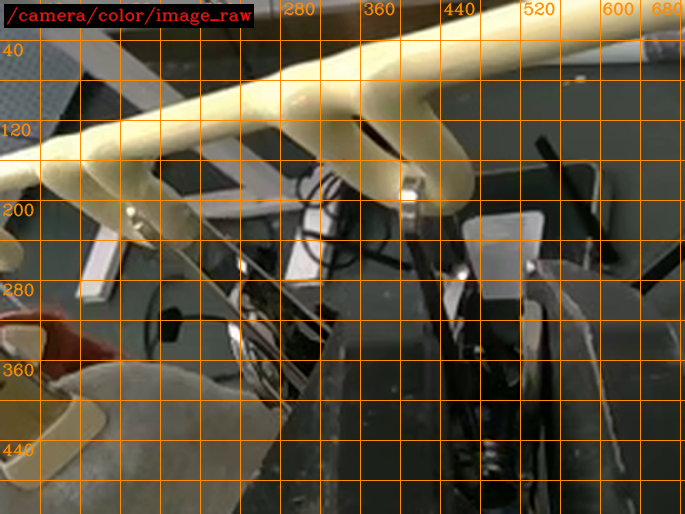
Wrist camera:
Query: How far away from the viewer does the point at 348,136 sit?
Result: It's about 9.3 centimeters away.
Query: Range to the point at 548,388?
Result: Approximately 8.8 centimeters.
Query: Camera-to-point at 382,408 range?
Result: It's 7.5 centimeters away.
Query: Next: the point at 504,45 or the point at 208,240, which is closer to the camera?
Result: Should be the point at 504,45.
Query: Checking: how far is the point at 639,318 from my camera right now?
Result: Depth: 8.4 centimeters.
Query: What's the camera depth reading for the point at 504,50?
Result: It's roughly 8.5 centimeters from the lens.
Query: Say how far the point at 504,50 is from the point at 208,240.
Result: It's about 4.0 centimeters.
